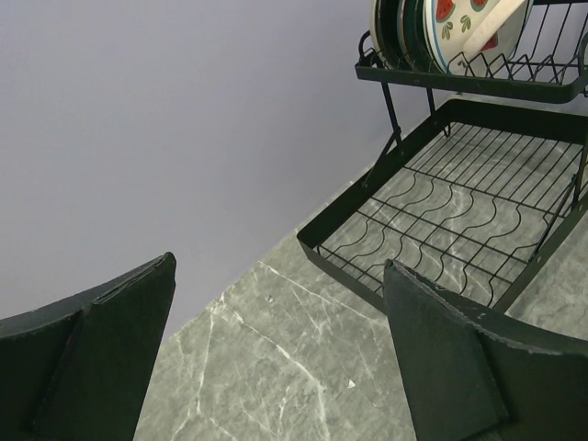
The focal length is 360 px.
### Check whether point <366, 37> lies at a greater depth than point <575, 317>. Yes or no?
Yes.

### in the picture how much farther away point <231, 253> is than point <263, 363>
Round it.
11 centimeters.

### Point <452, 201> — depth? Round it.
57 centimeters.

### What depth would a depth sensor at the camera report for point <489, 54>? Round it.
45 centimeters.

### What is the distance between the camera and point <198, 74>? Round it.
49 centimeters.

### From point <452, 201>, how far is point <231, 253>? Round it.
38 centimeters.

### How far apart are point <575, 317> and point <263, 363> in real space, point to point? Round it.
39 centimeters.

